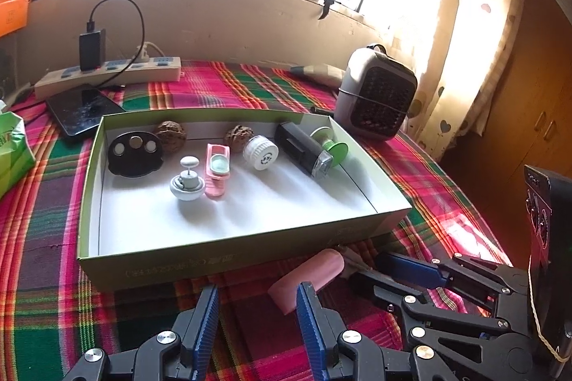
### How wide does the hand have to open to take the white cap at pixel <261, 152> (centimeters)?
2.8

